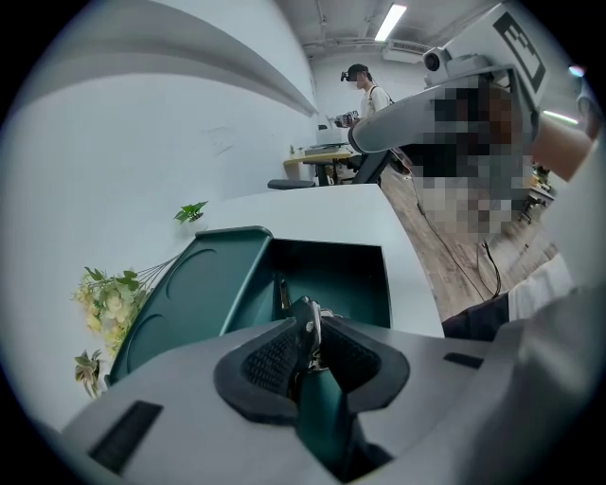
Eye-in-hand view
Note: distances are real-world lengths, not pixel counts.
Input: Please estimate how far pixel (372, 290) lies from pixel (338, 224). A rough figure will do.
Output: about 6 in
Input: What depth does the camera see pixel (372, 290) at? A rough figure will do.
Output: about 6 in
Input: Could you estimate how far pixel (325, 261) is from the camera? A rough figure will do.
Output: about 7 in
Input: Which one's nearer, pixel (208, 131) or pixel (284, 161)?
Output: pixel (208, 131)
Input: Based on this photo, what's the distance between pixel (325, 261) and pixel (284, 161)? A rough figure will do.
Output: about 51 in
